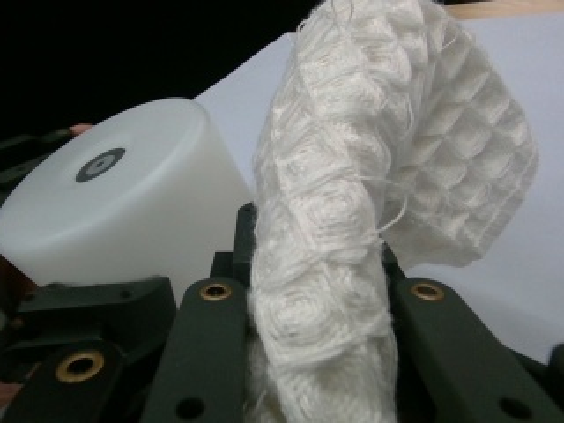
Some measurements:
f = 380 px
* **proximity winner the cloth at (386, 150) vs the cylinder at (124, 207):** the cloth
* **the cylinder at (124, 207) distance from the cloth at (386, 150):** 8.3 centimetres
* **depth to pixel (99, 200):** 12.3 centimetres
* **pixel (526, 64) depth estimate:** 29.4 centimetres
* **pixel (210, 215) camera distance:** 13.9 centimetres
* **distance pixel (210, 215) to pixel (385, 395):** 9.2 centimetres
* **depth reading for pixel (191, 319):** 6.6 centimetres
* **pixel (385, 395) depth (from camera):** 6.3 centimetres
